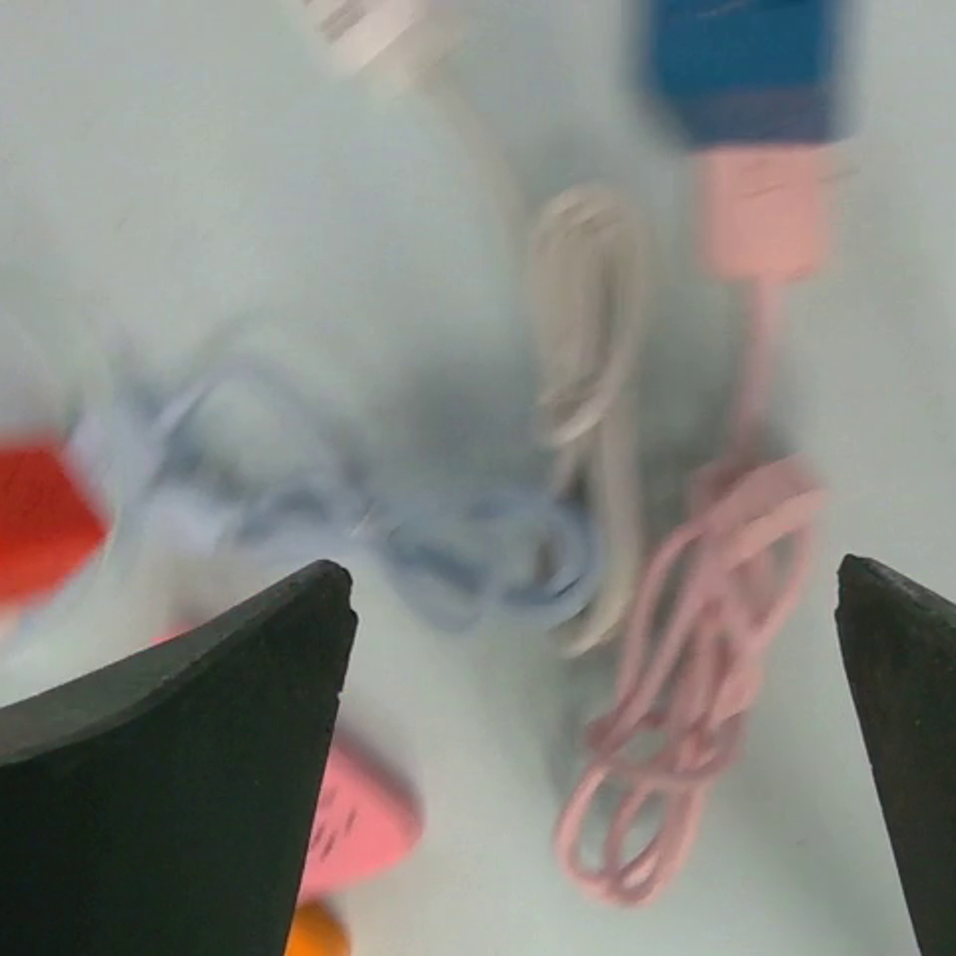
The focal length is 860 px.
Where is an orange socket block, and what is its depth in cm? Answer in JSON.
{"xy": [28, 532], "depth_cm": 36.4}
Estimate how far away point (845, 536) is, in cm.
33.0
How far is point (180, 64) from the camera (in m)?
0.400
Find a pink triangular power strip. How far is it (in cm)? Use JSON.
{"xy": [369, 827], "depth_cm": 36.6}
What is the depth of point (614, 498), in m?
0.320
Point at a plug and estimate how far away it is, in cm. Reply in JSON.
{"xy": [739, 50], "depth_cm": 24.3}
